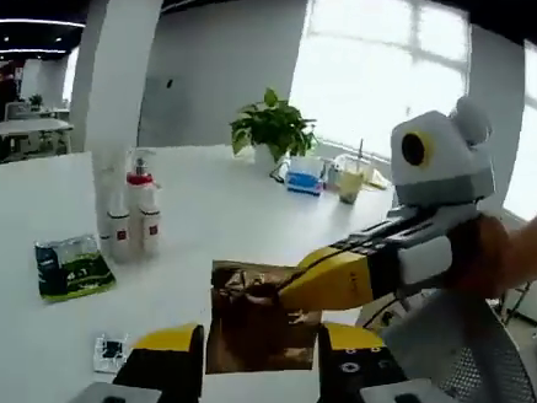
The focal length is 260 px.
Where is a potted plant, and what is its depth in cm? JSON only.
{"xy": [270, 125], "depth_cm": 108.8}
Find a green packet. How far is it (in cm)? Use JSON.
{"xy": [74, 270], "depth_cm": 29.5}
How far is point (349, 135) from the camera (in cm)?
229.3
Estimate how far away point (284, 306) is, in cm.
12.2
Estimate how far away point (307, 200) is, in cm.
88.9
